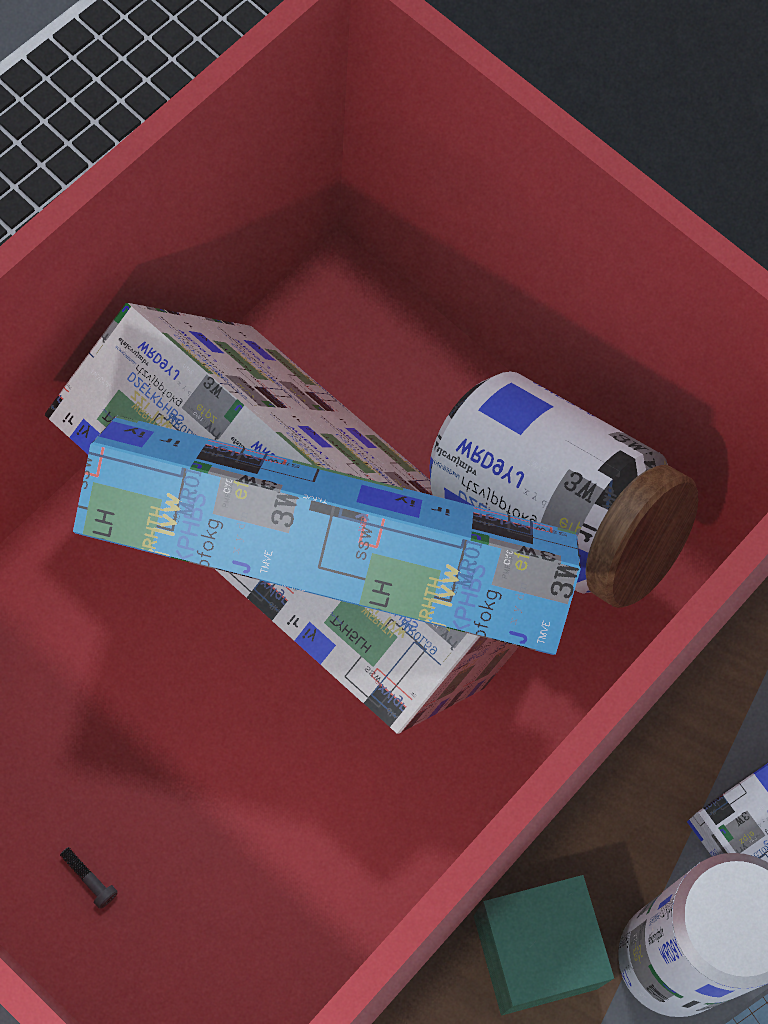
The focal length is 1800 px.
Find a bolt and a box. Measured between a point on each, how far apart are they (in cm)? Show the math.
Bolt: at (89, 879), depth ≈ 82.5 cm
Box: at (329, 533), depth ≈ 69.4 cm
Difference across the image ≈ 19.7 cm
Depth difference = 82.5 − 69.4 = 13.1 cm
Straight-line distance = √(difference across the image² + depth difference²) = √(19.7² + 13.1²) = 23.7 cm
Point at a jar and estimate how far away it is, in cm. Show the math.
Location: (567, 482)
Edge pixels: (451, 410), (675, 560)
Apparent size = √((675 − 451)² + (560 − 410)²) = 270 px
Physical size ≈ 12.2 cm
Depth = focal length × physical size ÷ apparent size = 1800 × 12.2 ÷ 270 = 81.3 cm
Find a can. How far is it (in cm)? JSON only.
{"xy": [700, 938], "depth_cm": 70.8}
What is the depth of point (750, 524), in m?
0.866
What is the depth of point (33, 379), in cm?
78.8
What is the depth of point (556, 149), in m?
0.745
